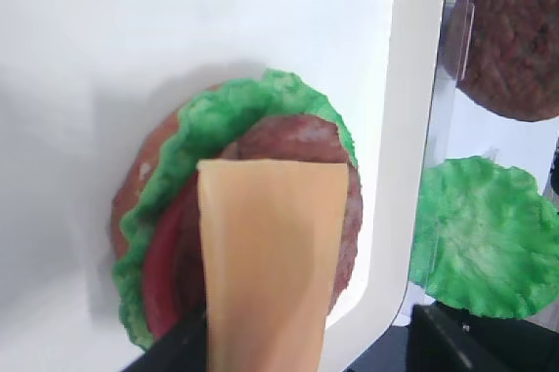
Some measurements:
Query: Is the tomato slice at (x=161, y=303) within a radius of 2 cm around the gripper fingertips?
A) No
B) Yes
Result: A
